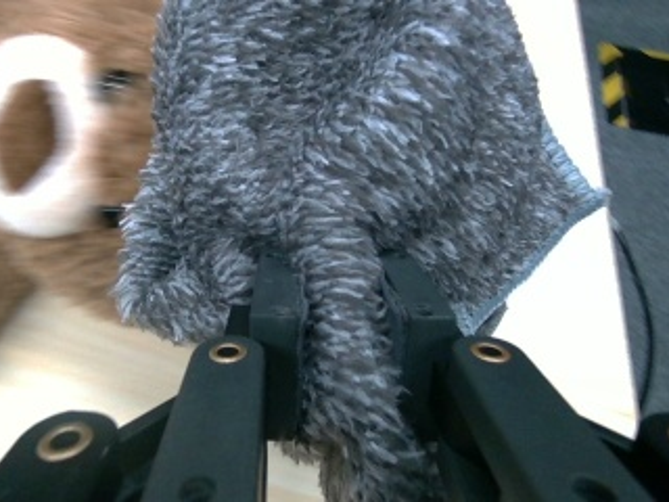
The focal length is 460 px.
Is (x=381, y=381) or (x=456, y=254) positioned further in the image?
(x=456, y=254)

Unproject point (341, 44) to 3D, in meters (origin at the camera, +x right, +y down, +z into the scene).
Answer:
(0.001, -0.043, 0.094)

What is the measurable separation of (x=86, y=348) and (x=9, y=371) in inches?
1.31

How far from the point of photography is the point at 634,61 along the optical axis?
4.289 ft

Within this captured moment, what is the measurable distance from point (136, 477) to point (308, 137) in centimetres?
6.7

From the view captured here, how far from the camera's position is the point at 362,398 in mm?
76

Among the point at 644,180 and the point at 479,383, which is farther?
the point at 644,180

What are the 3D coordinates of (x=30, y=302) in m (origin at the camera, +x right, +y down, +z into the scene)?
(-0.144, 0.024, 0.201)

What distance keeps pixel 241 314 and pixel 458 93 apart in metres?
0.06

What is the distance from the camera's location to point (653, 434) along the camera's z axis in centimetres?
6.1

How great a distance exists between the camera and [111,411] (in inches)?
7.20

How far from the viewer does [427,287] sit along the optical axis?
0.273 feet

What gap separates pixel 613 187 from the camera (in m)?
1.10

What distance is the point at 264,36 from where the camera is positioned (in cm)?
9.0

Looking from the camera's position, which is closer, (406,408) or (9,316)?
(406,408)

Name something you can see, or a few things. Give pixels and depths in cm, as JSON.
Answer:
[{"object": "grey fuzzy cloth", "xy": [350, 134], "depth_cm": 9.0}]

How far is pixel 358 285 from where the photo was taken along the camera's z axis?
86 millimetres

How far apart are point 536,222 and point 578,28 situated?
32.3 cm
